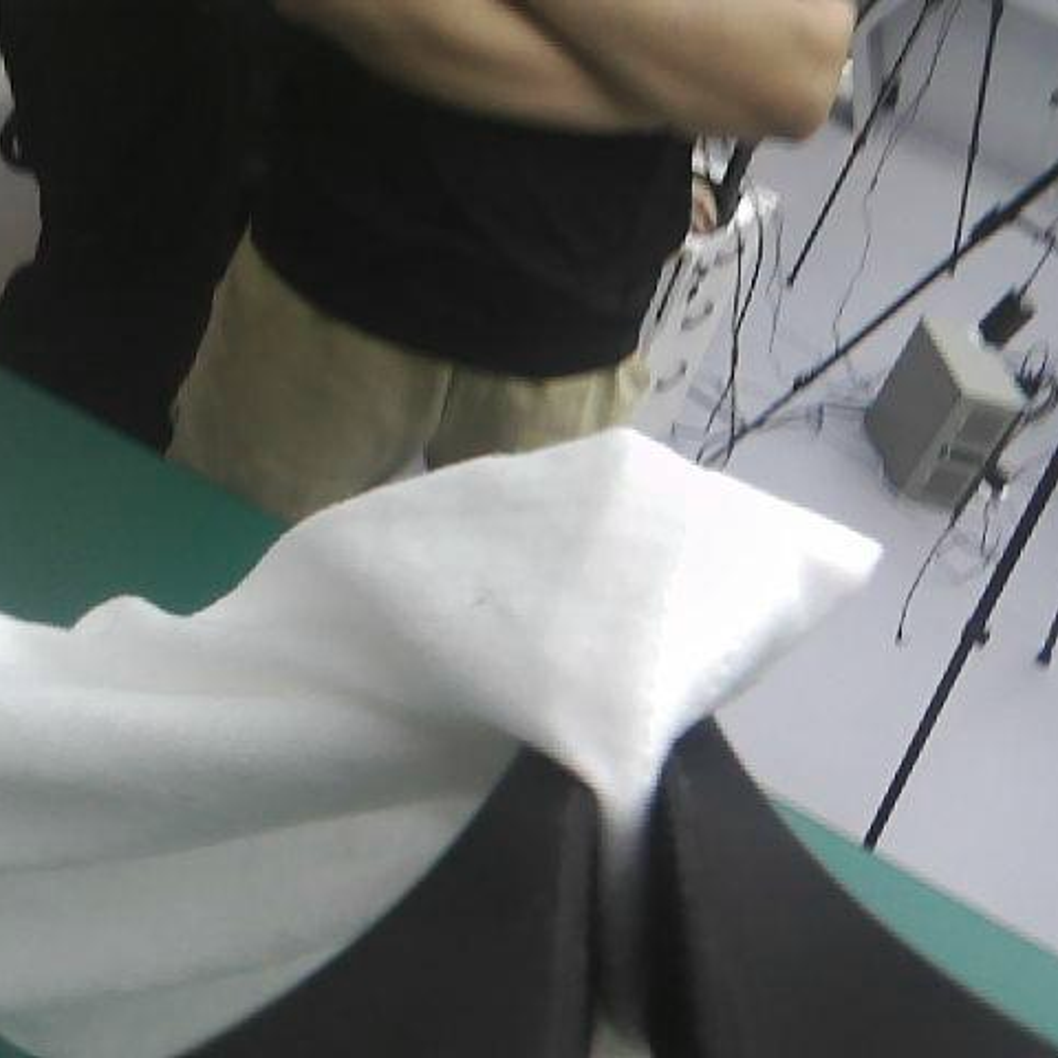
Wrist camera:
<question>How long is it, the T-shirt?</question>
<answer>About 33.3 cm.</answer>
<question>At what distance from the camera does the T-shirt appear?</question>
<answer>About 85.8 cm.</answer>
